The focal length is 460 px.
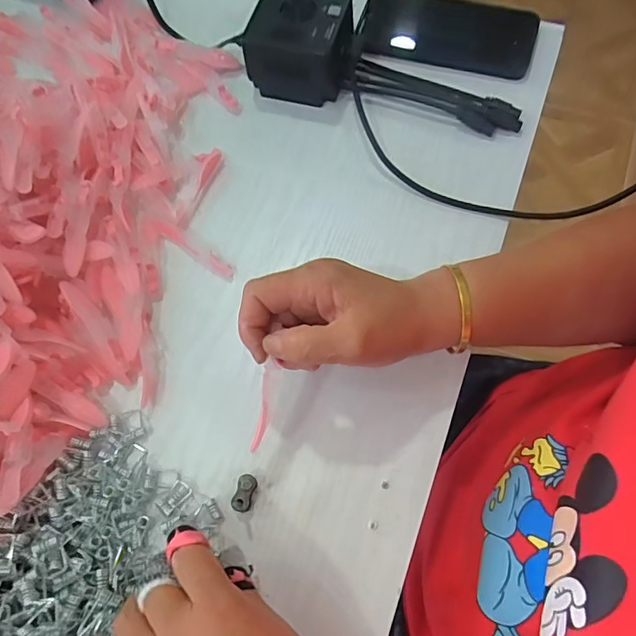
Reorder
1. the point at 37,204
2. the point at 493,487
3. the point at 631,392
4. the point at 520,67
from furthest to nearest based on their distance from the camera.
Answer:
1. the point at 520,67
2. the point at 37,204
3. the point at 493,487
4. the point at 631,392

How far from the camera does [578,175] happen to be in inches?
58.21

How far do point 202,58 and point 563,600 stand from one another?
0.500m

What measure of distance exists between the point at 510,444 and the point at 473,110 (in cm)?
28.1

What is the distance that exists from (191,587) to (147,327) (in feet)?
0.627

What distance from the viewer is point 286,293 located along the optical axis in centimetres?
25.8

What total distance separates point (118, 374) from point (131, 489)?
0.082 metres

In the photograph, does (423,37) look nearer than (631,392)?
No

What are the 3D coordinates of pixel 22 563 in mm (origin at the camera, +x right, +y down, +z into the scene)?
(-172, 145, 257)

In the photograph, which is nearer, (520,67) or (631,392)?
(631,392)

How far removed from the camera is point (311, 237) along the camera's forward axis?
0.379m

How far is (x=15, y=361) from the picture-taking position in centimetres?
29.4

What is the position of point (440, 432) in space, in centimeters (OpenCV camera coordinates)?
(8.4, 8.0, 30.1)

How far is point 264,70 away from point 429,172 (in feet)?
0.539

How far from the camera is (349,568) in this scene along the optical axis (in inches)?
10.56

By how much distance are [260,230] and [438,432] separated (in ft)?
0.699

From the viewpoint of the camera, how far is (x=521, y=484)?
0.955 ft

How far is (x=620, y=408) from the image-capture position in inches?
9.14

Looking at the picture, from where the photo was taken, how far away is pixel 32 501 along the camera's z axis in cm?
27.7

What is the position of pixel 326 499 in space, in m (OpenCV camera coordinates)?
(0.006, 0.121, 0.288)

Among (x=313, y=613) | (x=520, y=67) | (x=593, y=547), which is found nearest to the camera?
(x=593, y=547)

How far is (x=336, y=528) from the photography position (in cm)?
28.0

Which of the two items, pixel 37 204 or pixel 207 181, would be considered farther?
pixel 207 181
